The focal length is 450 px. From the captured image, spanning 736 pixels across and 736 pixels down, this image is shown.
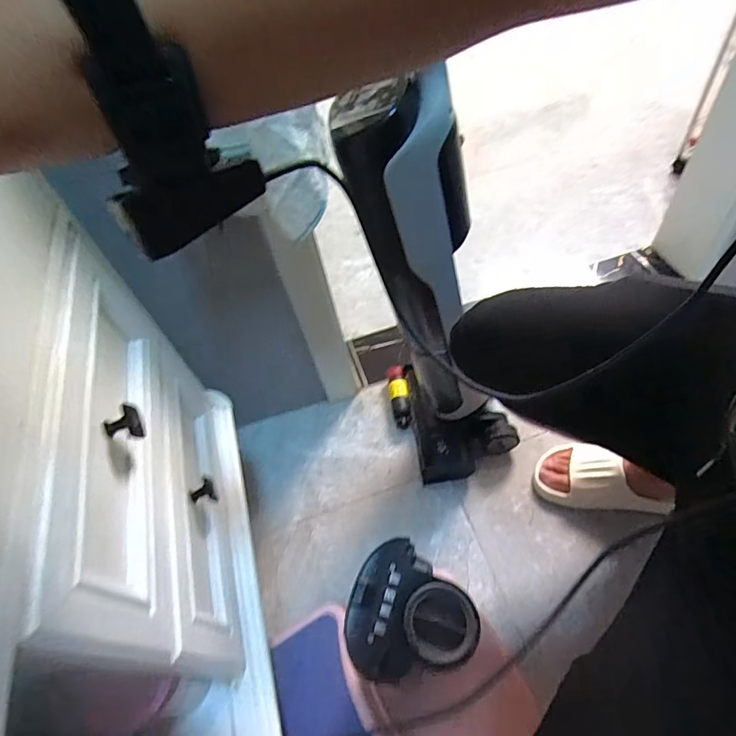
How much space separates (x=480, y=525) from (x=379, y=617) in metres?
0.493

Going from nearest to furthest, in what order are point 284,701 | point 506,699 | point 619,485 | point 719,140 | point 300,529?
point 284,701
point 506,699
point 619,485
point 300,529
point 719,140

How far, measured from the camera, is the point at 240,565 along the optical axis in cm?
52.0

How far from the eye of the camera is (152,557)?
0.360 m

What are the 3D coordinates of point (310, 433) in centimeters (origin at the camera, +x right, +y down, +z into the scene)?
(-12.1, 14.2, 97.3)

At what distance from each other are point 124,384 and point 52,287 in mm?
100

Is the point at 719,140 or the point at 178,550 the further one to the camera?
the point at 719,140

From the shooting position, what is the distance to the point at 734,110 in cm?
90.0

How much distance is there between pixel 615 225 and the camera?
1.231 metres

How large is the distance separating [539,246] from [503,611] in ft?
3.160

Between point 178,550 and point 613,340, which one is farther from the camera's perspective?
point 613,340

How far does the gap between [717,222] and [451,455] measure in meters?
0.813

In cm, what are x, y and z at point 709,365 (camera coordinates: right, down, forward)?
(35.7, -0.3, 45.0)

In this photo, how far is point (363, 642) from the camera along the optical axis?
352mm

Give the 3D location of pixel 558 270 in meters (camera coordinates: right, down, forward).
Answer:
(0.530, -0.268, 1.240)

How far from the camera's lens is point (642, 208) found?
4.135ft

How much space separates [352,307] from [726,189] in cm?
87.3

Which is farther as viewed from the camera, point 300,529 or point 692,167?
point 692,167

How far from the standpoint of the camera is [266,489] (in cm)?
88.9

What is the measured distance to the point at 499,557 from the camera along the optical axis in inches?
30.12

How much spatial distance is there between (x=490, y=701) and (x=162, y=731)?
0.447 m

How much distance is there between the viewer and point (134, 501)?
1.228 feet

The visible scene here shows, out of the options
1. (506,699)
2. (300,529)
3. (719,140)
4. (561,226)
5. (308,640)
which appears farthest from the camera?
(561,226)
